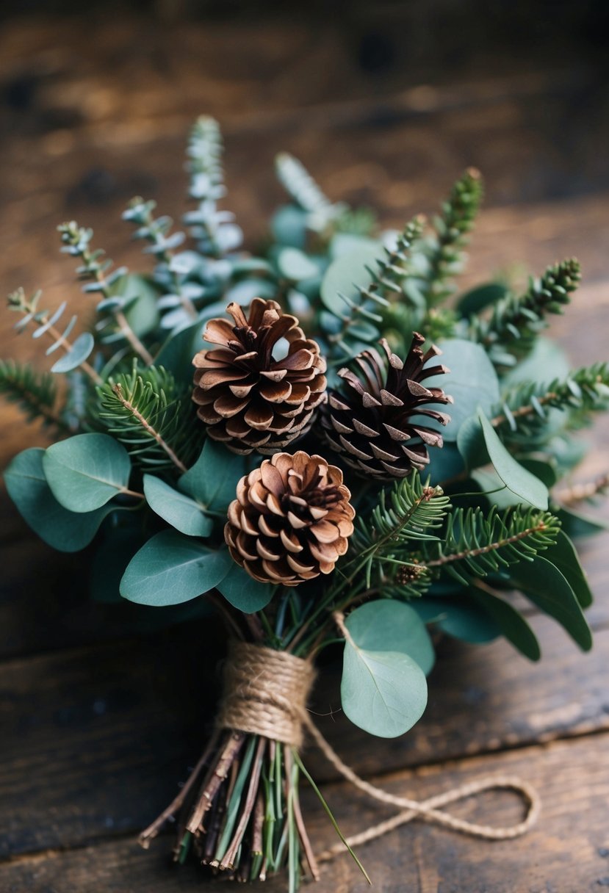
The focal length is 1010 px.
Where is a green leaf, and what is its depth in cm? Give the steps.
Location: (385, 669)
Edge pixels: (383, 736), (386, 601)
Span in the image = sqrt((386 - 383)^2 + (736 - 601)^2) = 135 px
Real span: about 5.6 cm
Depth = focal length * real span / span in the image = 1010 * 5.6 / 135 = 41.9 cm
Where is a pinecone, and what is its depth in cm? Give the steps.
Location: (257, 380)
Edge pixels: (257, 451), (259, 297)
Span in the image = sqrt((259 - 257)^2 + (451 - 297)^2) = 154 px
Real span: about 6.1 cm
Depth = focal length * real span / span in the image = 1010 * 6.1 / 154 = 40.0 cm
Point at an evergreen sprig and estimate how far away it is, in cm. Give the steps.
Location: (209, 192)
Edge pixels: (202, 115), (216, 256)
Span in the image = sqrt((216 - 202)^2 + (256 - 115)^2) = 142 px
Real span: about 7.0 cm
Depth = focal length * real span / span in the image = 1010 * 7.0 / 142 = 49.8 cm
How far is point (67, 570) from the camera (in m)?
0.518
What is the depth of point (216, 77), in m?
0.643
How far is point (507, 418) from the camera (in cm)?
44.1
